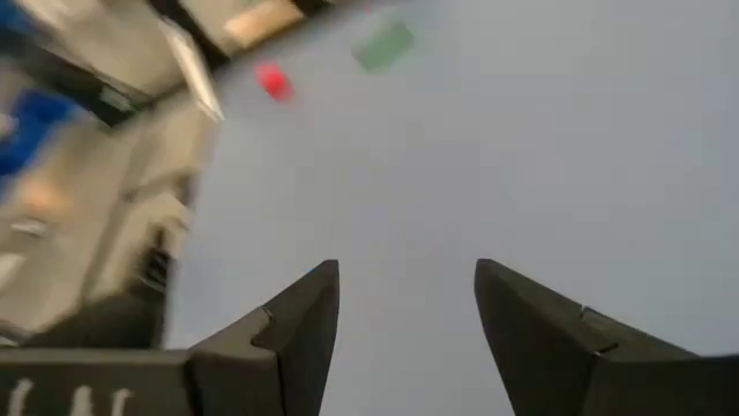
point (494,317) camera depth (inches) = 3.6
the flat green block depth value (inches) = 18.8
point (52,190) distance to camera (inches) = 97.1
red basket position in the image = red basket not found
